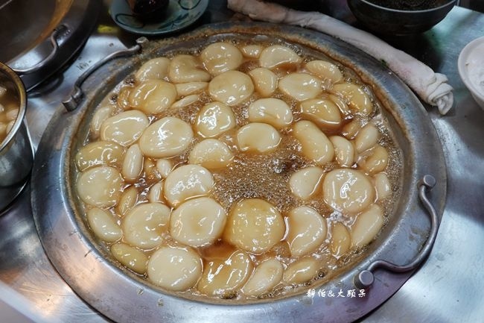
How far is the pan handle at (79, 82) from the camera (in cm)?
80.9
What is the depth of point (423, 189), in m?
0.605
